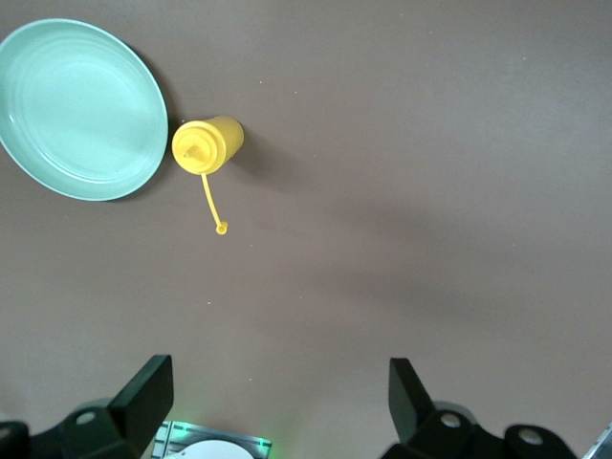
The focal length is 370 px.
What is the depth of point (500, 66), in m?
0.443
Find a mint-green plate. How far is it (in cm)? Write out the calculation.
Location: (83, 117)
Edge pixels: (84, 23), (84, 199)
Size in the image = 199 − 23 = 176 px
Physical size ≈ 19.8 cm
Depth = focal length × physical size / size in the image = 370 × 19.8 / 176 = 41.6 cm
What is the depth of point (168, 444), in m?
0.639
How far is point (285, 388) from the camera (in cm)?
60.3
